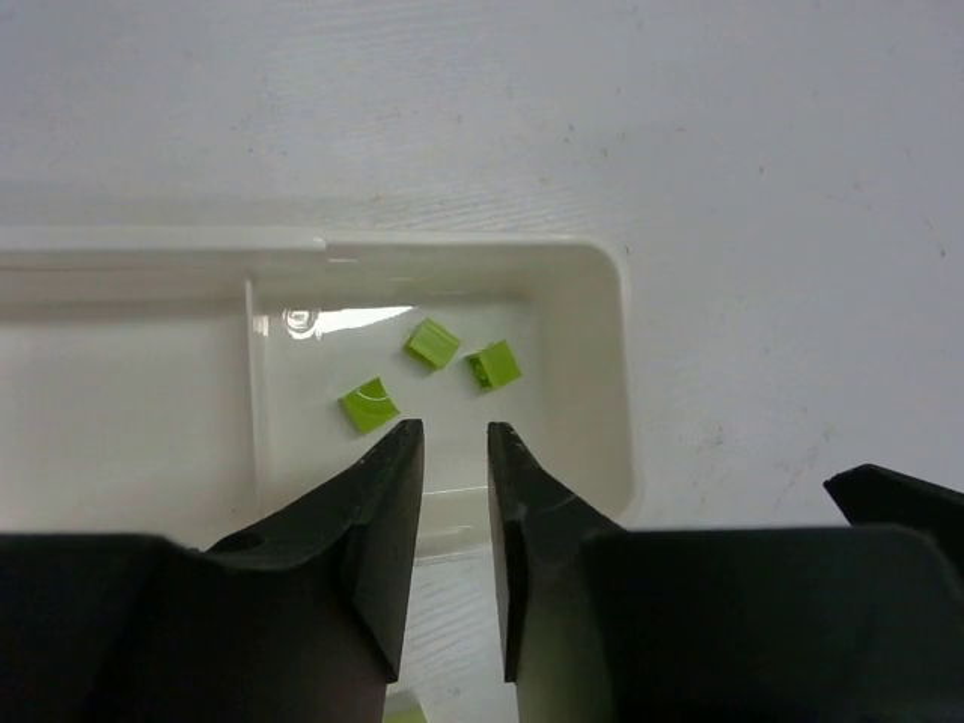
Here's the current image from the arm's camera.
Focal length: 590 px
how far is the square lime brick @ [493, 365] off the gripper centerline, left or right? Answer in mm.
9 to the right

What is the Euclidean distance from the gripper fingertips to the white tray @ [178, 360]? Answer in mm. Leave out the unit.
119

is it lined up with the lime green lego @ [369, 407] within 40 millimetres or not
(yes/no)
no

